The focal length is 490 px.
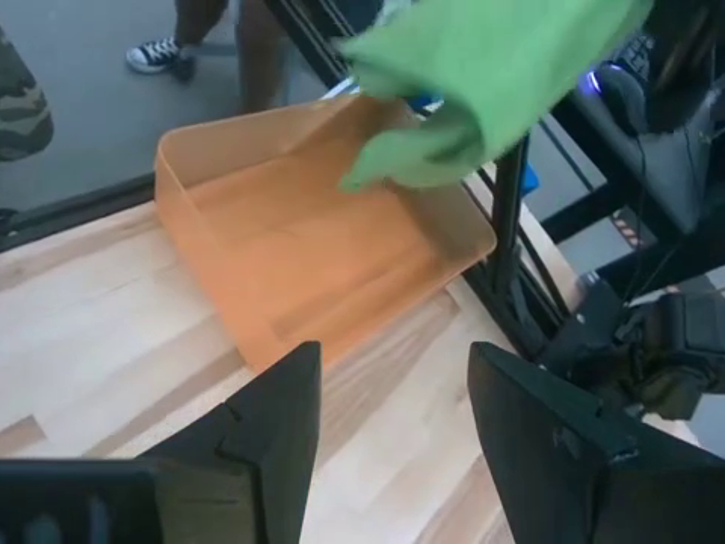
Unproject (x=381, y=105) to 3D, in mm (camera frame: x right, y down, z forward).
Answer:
(18, -163, 477)

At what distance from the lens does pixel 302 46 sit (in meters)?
0.523

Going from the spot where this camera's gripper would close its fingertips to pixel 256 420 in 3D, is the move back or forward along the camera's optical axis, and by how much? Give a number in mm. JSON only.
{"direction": "back", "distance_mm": 42}

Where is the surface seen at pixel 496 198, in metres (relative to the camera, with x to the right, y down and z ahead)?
(0.122, -0.067, 0.453)

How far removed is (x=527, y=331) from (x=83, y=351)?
393mm

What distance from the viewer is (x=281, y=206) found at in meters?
0.427

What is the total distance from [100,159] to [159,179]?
108.8cm

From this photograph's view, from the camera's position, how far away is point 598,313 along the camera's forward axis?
0.572 metres

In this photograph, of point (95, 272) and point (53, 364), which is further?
point (95, 272)

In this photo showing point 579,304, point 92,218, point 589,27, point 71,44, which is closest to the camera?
point 589,27

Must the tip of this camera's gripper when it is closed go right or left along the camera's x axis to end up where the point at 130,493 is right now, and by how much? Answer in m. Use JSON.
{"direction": "left", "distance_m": 0.024}

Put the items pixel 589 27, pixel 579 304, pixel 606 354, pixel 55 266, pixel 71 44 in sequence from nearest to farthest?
pixel 589 27 < pixel 55 266 < pixel 606 354 < pixel 579 304 < pixel 71 44

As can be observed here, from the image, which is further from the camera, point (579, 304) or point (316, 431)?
point (579, 304)

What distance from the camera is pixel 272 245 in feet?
1.328

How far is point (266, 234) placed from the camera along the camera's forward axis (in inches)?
15.97

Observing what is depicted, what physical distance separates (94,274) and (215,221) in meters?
0.100

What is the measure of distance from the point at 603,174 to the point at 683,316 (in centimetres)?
40.5

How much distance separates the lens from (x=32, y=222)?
1.022ft

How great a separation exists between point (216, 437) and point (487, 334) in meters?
0.460

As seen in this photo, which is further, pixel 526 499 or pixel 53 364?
pixel 53 364

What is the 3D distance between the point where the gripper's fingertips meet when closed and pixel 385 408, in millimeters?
302

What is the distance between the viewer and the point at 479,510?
0.402m

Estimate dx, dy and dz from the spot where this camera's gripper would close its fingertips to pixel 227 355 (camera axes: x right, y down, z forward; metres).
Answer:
(-0.104, 0.041, 0.237)

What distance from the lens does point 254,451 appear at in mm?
60

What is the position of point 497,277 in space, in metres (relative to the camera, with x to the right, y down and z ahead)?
(0.133, 0.005, 0.485)

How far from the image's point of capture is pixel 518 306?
19.47 inches

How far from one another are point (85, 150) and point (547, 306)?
1198 mm
